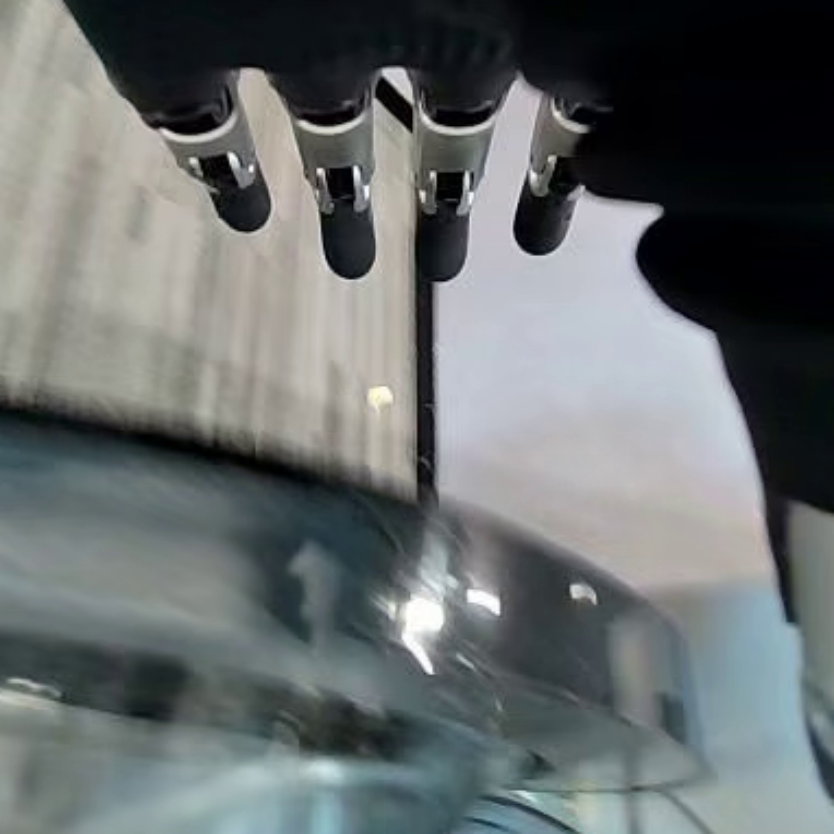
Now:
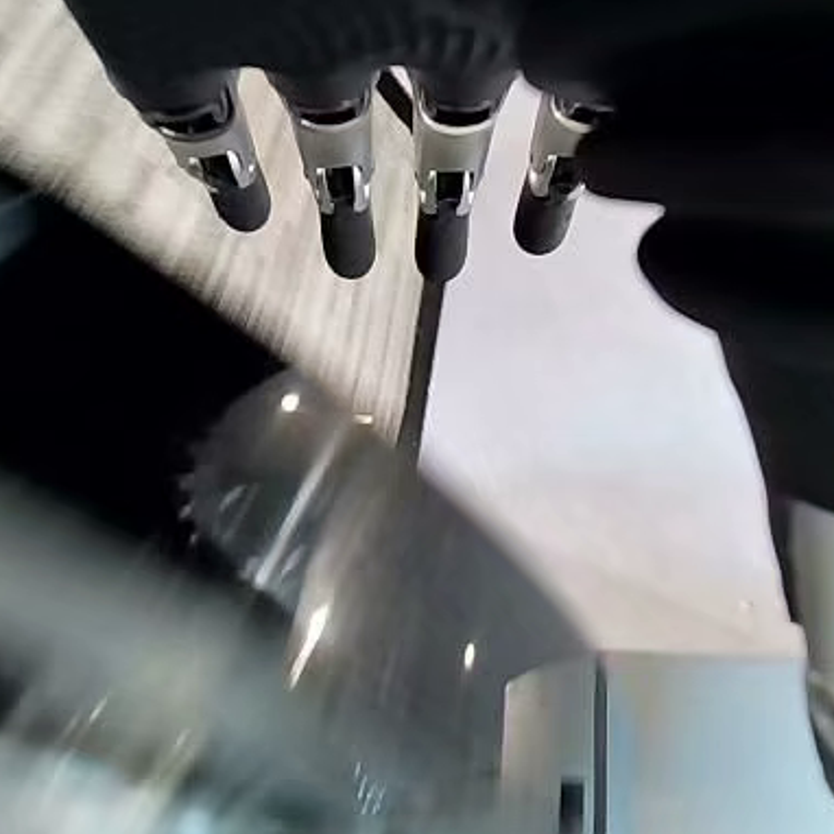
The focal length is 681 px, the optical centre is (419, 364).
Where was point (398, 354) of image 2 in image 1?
[403, 327]
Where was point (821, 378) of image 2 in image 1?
on the gripper
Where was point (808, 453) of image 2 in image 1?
on the gripper
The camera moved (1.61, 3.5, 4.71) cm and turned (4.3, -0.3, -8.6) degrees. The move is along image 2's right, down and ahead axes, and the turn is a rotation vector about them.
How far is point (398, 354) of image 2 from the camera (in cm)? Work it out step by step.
In image 1: (403, 327)
Lens distortion: small
With the camera's turn undone = (403, 327) rotated by (-4.3, 0.3, 8.6) degrees = (408, 376)
Disparity in y = 376 - 354 = 22 px
Pixels from centre = 376 - 364 = 12 px
Depth = (focal length * move down - pixels from centre * move ahead) / disparity = (681 * 3.5 - 12 * 4.71) / 22 = (2383.5 - 56.52) / 22 = 2326.98 / 22 = 105.8 cm
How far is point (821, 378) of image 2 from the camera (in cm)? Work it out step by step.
In image 1: it moves with the camera, so can't triangulate
Depth ~ 6.1 cm
